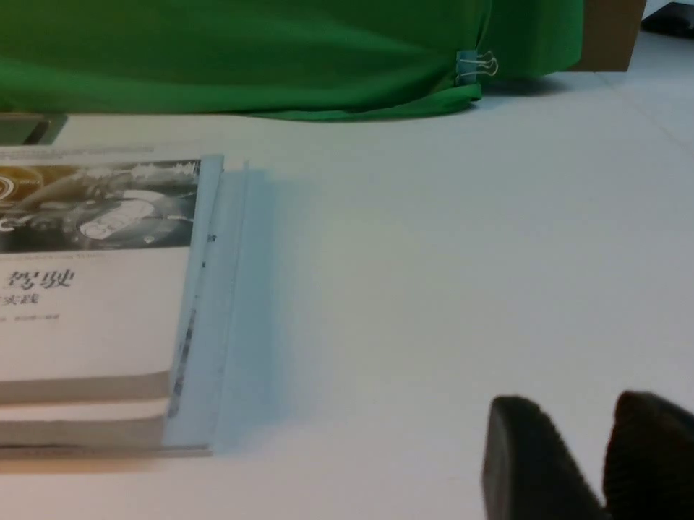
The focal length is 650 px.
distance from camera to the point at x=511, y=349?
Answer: 11.8 in.
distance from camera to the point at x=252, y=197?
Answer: 16.8 in.
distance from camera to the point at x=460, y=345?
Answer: 11.9 in.
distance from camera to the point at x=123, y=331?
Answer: 10.2 in.
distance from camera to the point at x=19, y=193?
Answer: 14.1 in.
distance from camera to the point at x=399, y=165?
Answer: 18.2 in.
